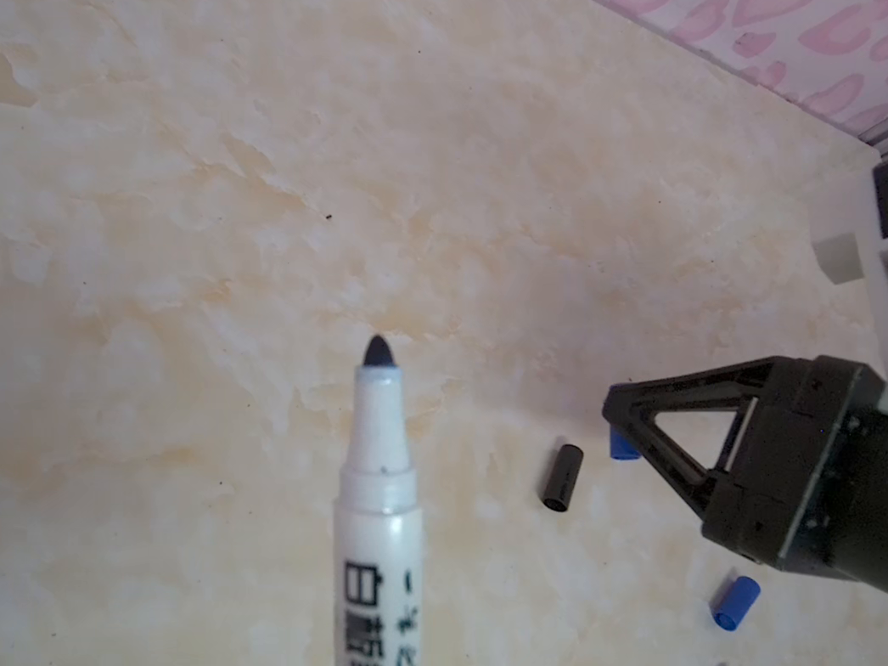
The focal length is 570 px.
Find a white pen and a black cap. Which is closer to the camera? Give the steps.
White pen: at (373, 514), depth: about 8.0 cm
Black cap: at (566, 468), depth: about 31.8 cm
Depths: 8.0 < 31.8
Answer: white pen
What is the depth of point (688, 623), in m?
0.337
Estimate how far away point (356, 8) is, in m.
0.347
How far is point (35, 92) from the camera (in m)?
0.248
